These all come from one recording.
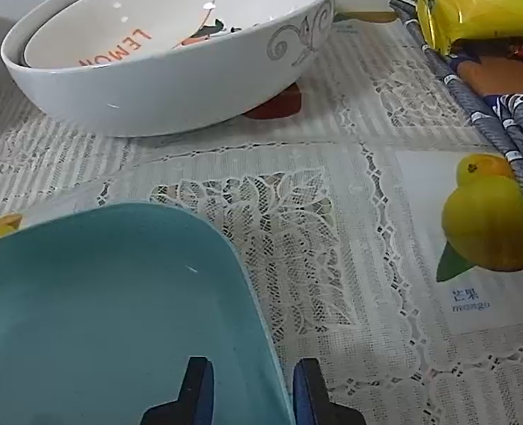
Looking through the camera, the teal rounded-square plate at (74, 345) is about 0.150 metres away.
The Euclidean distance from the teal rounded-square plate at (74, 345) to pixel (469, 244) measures 0.167 metres.
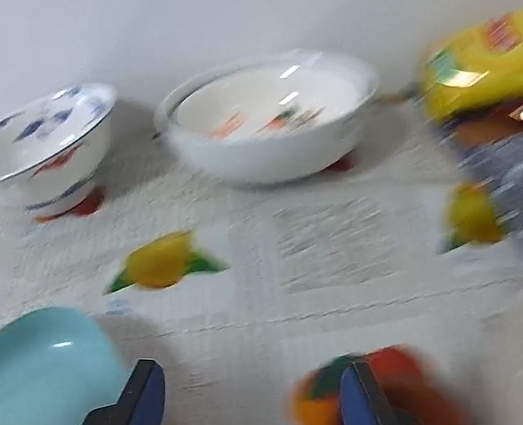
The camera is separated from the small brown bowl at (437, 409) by 0.183 metres.
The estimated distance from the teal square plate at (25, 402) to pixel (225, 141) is 0.230 metres.
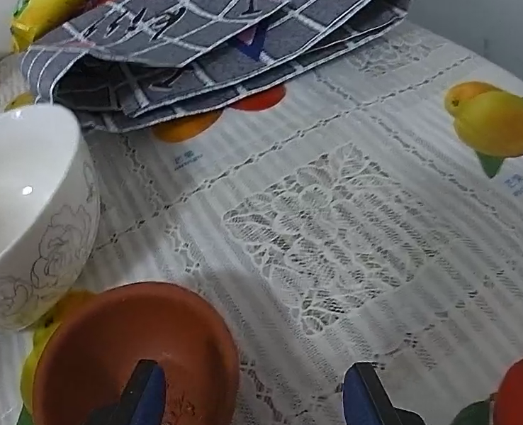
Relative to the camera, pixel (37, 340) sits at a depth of 0.174 metres.
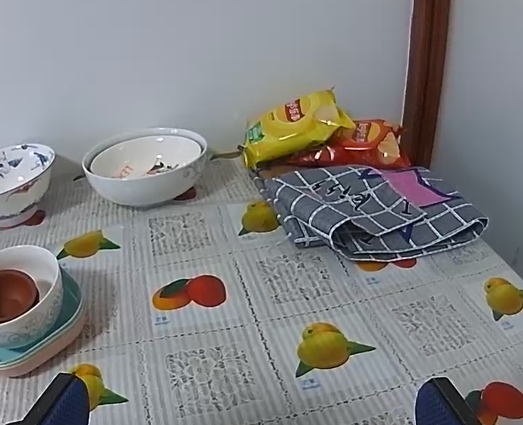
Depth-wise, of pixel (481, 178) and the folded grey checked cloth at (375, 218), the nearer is the folded grey checked cloth at (375, 218).
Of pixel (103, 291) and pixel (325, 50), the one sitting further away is pixel (325, 50).
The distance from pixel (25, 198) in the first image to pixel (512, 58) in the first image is 0.326 metres.
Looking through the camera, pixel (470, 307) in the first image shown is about 0.153 metres away.
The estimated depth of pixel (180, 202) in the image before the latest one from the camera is 0.213 metres.
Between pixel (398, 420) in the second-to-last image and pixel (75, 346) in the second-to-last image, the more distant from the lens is pixel (75, 346) in the second-to-last image.
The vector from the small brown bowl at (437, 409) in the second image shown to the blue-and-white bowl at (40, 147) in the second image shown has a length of 0.476 metres.
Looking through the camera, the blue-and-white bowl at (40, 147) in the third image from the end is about 0.462 metres away.
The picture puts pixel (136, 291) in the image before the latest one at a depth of 0.144 metres.
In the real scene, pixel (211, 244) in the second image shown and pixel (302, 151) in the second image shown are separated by 0.099 metres, point to point.
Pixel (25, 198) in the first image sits 0.214 metres from the camera.
